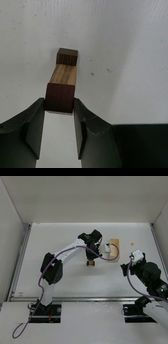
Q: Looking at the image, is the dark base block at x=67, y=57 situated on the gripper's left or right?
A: Right
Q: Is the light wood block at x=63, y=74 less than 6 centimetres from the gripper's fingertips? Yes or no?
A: Yes
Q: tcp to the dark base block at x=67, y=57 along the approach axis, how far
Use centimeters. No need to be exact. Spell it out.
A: Seven centimetres
